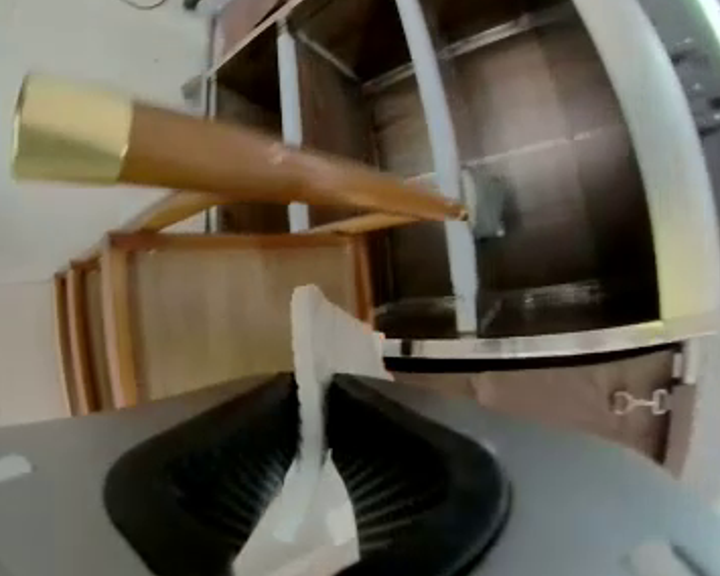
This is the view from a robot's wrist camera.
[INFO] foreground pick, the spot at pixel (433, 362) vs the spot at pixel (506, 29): The spot at pixel (433, 362).
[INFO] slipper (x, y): Can't see any slipper.
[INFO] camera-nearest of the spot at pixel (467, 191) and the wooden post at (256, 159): The wooden post at (256, 159).
